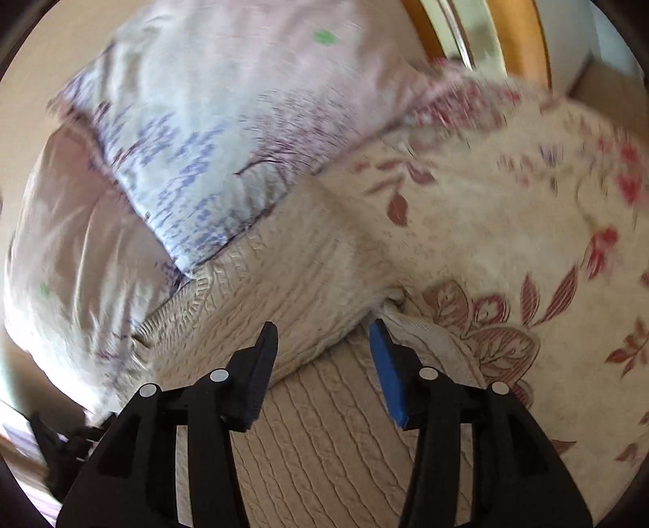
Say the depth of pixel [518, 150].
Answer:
About 6.0 inches.
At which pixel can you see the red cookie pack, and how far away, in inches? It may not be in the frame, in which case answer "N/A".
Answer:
N/A
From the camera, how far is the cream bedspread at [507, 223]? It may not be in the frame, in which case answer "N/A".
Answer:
About 5.2 inches.
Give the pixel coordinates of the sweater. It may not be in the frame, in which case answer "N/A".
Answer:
[284, 293]
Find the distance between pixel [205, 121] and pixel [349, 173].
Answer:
About 6.2 inches.
